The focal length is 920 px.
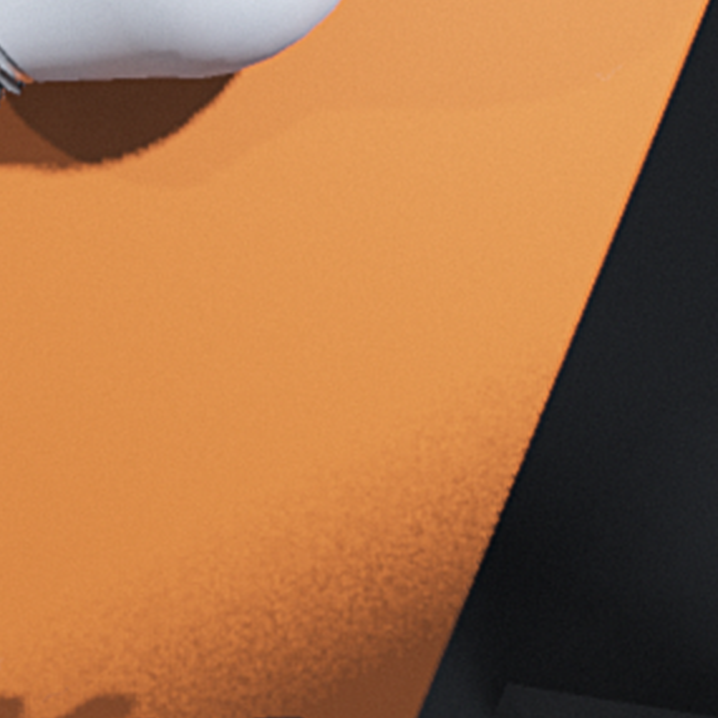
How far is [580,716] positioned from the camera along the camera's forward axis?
4.559 ft

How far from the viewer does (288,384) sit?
0.18 m

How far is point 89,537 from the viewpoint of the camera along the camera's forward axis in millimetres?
187

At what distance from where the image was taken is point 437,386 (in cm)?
18.9
